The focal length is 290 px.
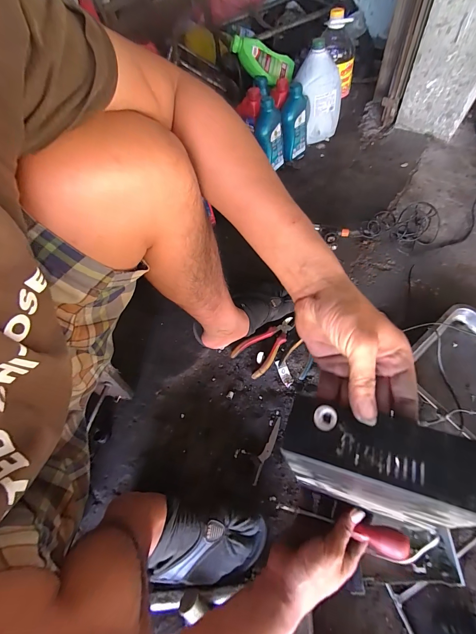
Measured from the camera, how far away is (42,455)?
0.26 meters

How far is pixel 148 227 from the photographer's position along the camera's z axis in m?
0.28

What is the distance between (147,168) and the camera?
0.24m

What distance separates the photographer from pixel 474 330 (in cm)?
64.4

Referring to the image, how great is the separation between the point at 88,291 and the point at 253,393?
46.7 centimetres

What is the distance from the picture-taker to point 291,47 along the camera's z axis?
3.975 feet

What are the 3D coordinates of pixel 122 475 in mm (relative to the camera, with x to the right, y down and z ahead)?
(-222, 308, 639)

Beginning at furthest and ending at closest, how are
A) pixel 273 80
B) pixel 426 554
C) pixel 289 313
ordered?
pixel 273 80 → pixel 289 313 → pixel 426 554

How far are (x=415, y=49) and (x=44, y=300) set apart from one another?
4.188ft

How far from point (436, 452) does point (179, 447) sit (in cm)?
53.4

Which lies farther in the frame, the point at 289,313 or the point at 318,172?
the point at 318,172

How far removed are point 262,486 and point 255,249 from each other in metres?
0.50

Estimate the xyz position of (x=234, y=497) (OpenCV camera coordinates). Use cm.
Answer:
(0.2, 34.5, 60.1)

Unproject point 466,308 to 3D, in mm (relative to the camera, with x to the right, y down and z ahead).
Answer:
(563, -24, 642)

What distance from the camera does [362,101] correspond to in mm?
1115

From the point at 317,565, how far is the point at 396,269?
680 millimetres

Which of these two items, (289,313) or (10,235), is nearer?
(10,235)

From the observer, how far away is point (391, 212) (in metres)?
0.81

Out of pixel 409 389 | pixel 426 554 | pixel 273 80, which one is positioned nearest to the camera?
pixel 409 389

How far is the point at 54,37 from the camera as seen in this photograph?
18.5cm

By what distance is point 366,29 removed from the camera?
1.21 m

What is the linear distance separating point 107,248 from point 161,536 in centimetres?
45.9
